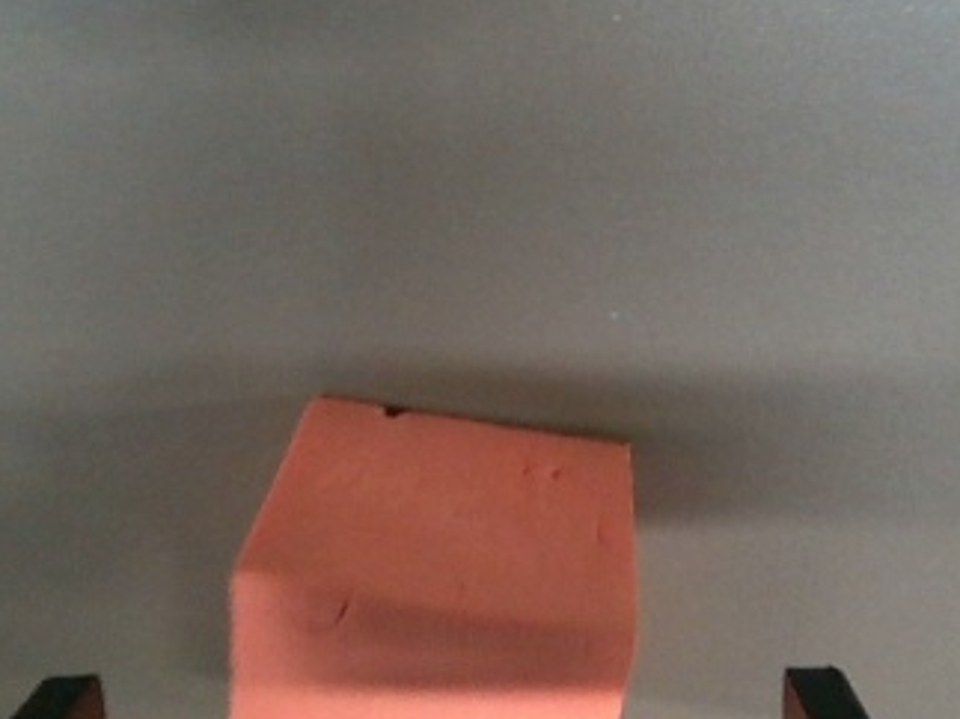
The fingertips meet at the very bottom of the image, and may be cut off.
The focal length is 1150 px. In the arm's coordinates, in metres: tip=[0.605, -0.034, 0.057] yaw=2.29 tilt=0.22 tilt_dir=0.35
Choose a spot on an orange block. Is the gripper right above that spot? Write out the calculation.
Orange block: pixel (435, 696)
Going straight down, the gripper lands at: (457, 656)
Error right in the image ≈ -0.003 m
Error up in the image ≈ -0.007 m
Image right, in the arm's axes = (cos(yaw), sin(yaw)) = (cos(2.29), sin(2.29)) = (-0.659, 0.752)
Image up, in the arm's axes = (-sin(yaw), cos(yaw)) = (-0.752, -0.659)
Move = error right * image right + error up * image up = -0.003 * (-0.659, 0.752) + (-0.007) * (-0.752, -0.659) = (0.007, 0.002) m
Target = tip + move = (0.605, -0.034) + (0.007, 0.002) = (0.612, -0.032) m
Distance to move = sqrt(0.007^2 + 0.002^2) = 0.007 m
Lined up (within 0.02 m)? 0.007 < 0.02, so yes
